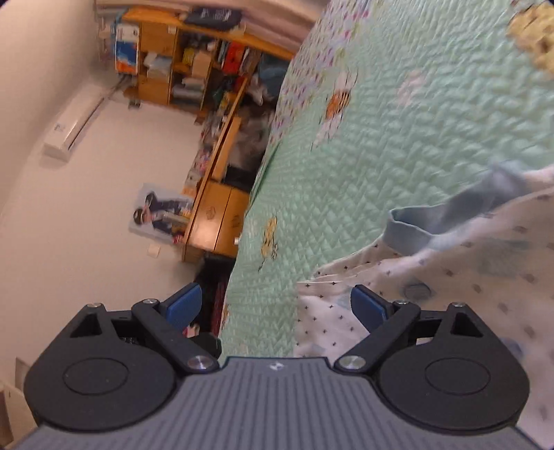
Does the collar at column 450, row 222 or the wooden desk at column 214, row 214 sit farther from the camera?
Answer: the wooden desk
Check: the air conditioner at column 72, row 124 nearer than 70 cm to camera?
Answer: no
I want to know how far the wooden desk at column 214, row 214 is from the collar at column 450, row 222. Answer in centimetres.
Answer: 147.4 cm
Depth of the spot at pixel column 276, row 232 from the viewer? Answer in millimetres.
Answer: 498 mm
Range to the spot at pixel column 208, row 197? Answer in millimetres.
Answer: 1547 mm
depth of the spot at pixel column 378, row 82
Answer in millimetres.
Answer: 292 mm
